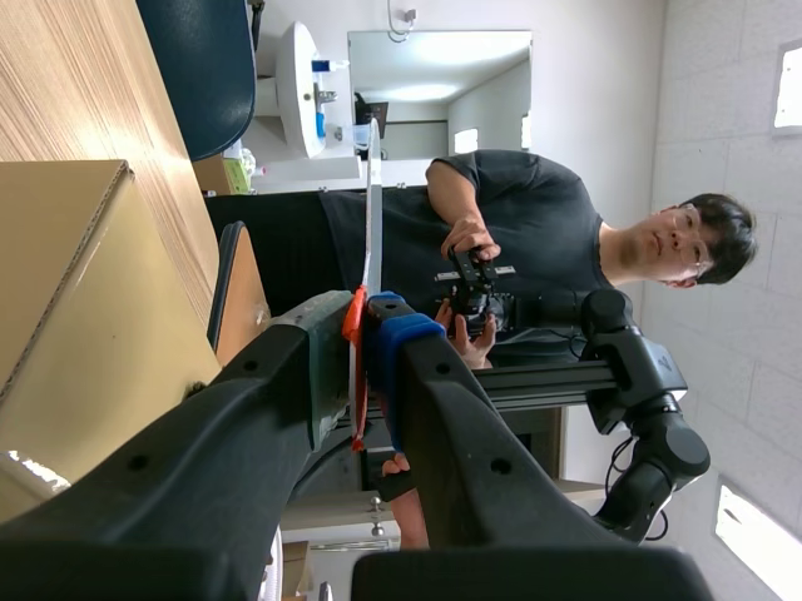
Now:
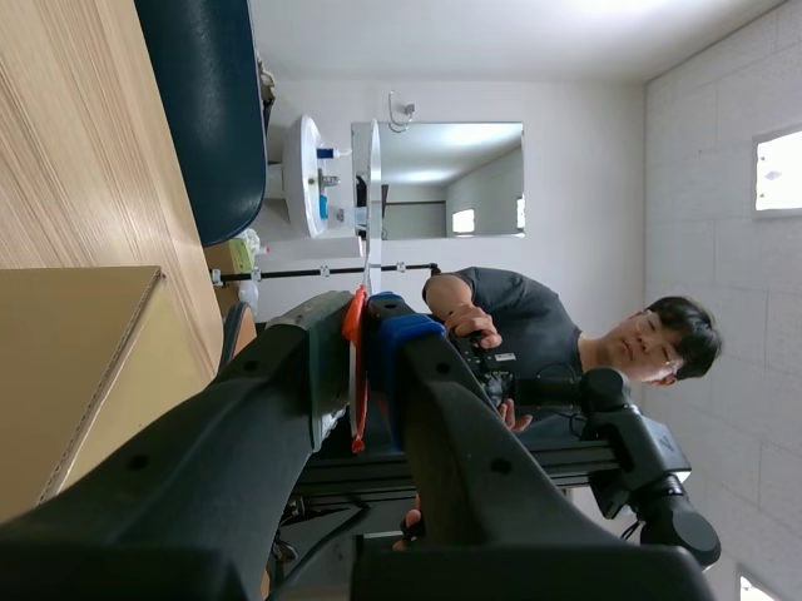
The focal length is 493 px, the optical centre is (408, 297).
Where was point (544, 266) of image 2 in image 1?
hidden
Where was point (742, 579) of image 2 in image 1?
[723, 487]
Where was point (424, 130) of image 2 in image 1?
[425, 40]
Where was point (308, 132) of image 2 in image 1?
[302, 41]
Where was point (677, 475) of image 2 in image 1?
[673, 393]
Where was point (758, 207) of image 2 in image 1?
[777, 123]
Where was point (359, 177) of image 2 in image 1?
[357, 93]
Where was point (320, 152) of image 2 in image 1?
[315, 64]
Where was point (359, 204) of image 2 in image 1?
[357, 122]
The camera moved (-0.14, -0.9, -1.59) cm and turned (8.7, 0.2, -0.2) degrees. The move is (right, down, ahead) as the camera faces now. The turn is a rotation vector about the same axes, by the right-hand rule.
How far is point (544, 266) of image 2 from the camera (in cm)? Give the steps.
In image 1: hidden, so can't triangulate
Estimated depth: about 279.0 cm
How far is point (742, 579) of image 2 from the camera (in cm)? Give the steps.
In image 1: (723, 487)
Lens distortion: small
Without the rotation = (723, 487) rotated by (-8.7, -0.2, 0.2) degrees = (743, 580)
Shift in x = 743 - 742 = 1 px, too small to triangulate
Estimated depth: about 221.1 cm
